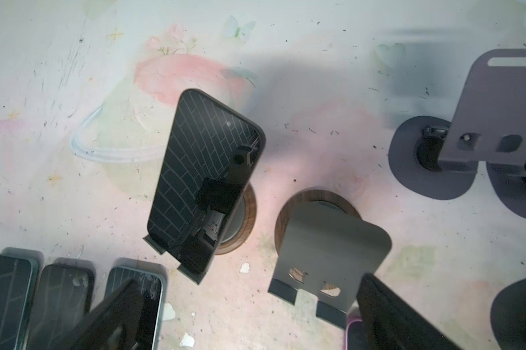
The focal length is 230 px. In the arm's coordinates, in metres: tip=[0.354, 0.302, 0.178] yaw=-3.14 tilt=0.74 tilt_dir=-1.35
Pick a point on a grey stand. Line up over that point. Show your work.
Grey stand: at (335, 247)
Spot straight below the gripper: (273, 246)
Offset right in the picture ≈ 0.052 m
Offset up in the picture ≈ 0.007 m
Picture right, in the arm's axes = (cos(yaw), sin(yaw)) = (cos(-3.14), sin(-3.14)) = (-1.000, -0.002)
Picture up, in the arm's axes = (-sin(yaw), cos(yaw)) = (0.002, -1.000)
Move = offset right × picture right + offset up × picture up = 0.052 × (-1.000, -0.002) + 0.007 × (0.002, -1.000) = (-0.052, -0.007) m
Target = tip + move = (0.354, 0.302) + (-0.052, -0.007) = (0.302, 0.295) m
Length of the move = √((-0.052)² + (-0.007)²) = 0.052 m
Lined up to begin with (within 0.02 m)? 0.052 ≥ 0.02, so no
